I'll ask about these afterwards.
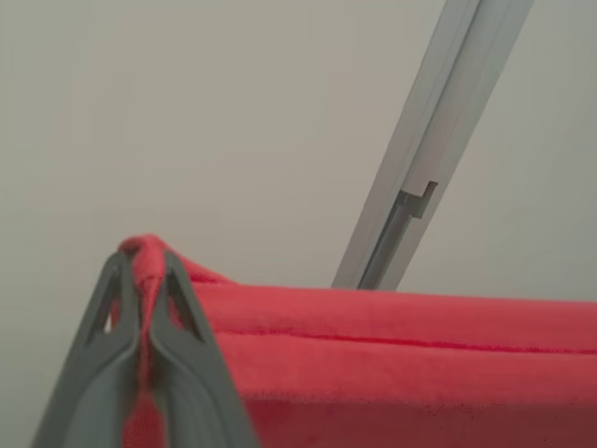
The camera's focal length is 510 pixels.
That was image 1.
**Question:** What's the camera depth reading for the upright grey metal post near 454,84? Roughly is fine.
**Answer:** ~44cm

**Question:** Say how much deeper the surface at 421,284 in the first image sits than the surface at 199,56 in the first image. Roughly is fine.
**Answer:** ~14cm

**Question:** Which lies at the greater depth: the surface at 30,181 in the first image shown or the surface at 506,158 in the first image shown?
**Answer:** The surface at 506,158 in the first image shown

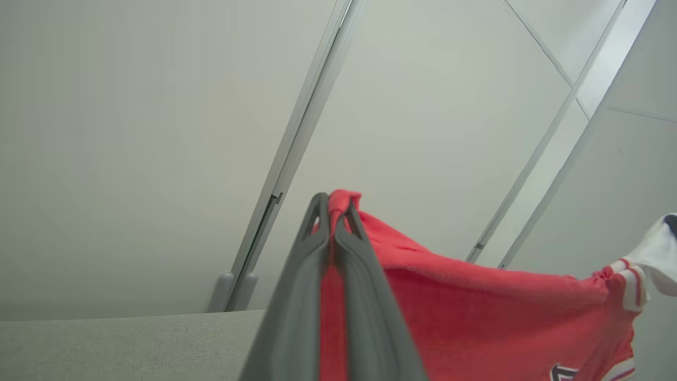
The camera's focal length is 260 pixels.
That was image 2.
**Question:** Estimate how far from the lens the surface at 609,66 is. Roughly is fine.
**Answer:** ~110cm

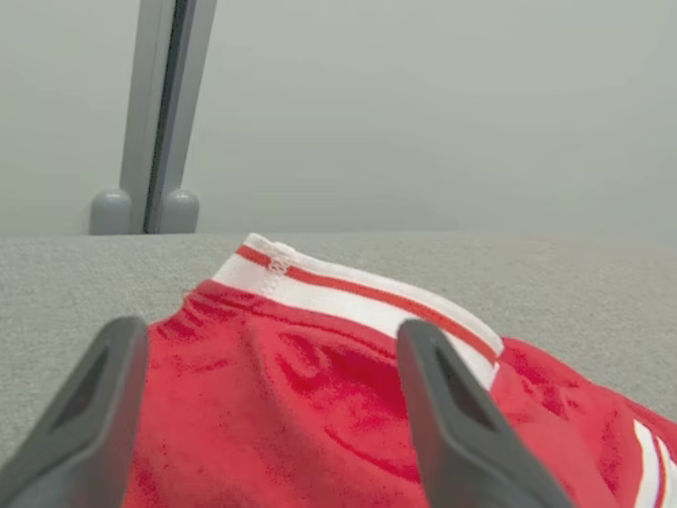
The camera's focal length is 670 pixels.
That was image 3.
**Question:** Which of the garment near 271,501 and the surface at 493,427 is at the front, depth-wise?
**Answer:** The surface at 493,427

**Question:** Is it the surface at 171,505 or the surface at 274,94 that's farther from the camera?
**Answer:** The surface at 274,94

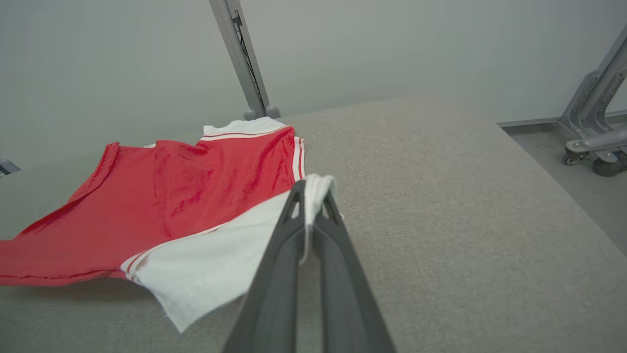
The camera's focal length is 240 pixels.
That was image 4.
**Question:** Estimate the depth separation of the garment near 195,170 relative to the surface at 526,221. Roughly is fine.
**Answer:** ~12cm

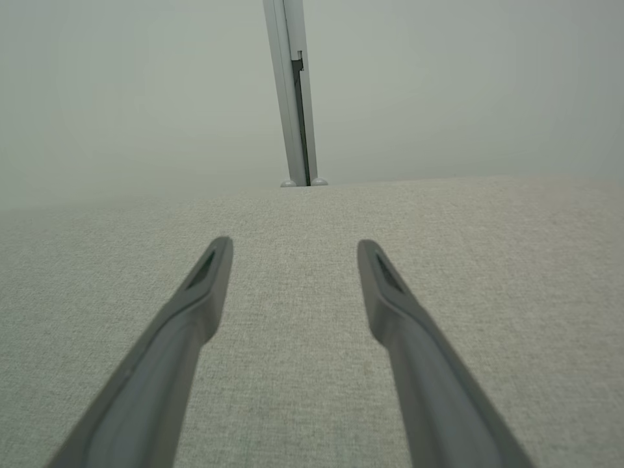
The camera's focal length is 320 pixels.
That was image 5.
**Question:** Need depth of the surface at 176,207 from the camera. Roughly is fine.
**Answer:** ~41cm

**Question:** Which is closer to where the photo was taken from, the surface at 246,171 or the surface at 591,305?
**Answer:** The surface at 591,305

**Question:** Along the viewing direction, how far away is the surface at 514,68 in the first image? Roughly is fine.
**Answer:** ~45cm

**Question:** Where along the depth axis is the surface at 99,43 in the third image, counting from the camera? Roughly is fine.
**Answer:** ~56cm

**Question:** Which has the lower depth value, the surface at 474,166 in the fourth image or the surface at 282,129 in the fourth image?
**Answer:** The surface at 474,166 in the fourth image

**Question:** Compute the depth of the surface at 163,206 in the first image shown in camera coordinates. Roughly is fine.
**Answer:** ~40cm

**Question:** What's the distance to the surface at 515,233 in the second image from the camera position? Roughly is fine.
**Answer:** ~128cm

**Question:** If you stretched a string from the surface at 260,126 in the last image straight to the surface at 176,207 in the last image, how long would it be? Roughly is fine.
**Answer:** ~33cm

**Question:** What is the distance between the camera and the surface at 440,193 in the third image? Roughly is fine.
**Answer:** ~83cm

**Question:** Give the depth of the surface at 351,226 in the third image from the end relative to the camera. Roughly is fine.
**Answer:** ~80cm

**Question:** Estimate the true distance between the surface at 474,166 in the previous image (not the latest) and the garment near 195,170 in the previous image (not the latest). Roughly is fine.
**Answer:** ~39cm

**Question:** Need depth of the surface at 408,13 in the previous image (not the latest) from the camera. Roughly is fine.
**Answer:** ~57cm

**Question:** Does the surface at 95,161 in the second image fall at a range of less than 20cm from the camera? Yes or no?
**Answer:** No

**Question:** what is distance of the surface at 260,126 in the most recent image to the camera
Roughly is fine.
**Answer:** ~67cm

